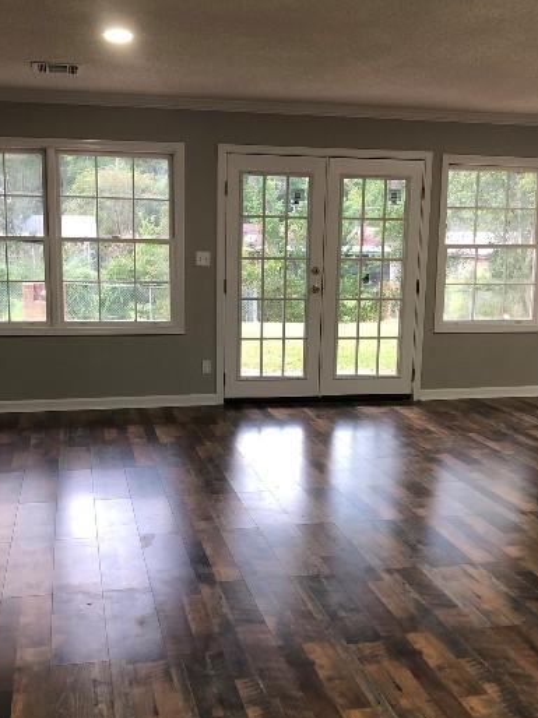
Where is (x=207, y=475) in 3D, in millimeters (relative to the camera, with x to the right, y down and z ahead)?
(-376, 713, 4668)

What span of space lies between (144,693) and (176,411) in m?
4.14

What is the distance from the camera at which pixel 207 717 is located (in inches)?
89.6

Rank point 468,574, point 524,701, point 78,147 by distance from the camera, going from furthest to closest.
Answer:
point 78,147 → point 468,574 → point 524,701

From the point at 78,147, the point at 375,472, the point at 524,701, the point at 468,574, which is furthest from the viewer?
the point at 78,147

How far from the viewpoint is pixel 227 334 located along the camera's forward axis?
669 cm

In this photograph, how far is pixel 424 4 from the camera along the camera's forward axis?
370 cm

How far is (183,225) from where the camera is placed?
255 inches

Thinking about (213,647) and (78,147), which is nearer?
(213,647)

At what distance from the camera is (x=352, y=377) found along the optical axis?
702cm

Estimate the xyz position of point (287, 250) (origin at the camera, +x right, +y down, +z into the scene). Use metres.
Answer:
(0.15, -0.93, 6.72)

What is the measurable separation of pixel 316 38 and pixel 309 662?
10.8 feet

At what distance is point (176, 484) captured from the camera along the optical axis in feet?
14.7

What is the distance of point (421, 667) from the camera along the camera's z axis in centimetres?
258

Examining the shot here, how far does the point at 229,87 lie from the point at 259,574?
3.86 meters

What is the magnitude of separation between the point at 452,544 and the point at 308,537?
685mm

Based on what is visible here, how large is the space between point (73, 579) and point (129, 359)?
347 centimetres

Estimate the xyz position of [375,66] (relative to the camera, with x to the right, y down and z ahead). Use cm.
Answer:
(67, -186, 502)

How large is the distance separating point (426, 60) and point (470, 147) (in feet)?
7.47

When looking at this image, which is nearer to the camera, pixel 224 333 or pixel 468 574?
pixel 468 574

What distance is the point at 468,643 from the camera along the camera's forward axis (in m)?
2.75

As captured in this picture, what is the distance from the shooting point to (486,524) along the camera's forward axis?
394 centimetres

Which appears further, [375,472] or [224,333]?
[224,333]
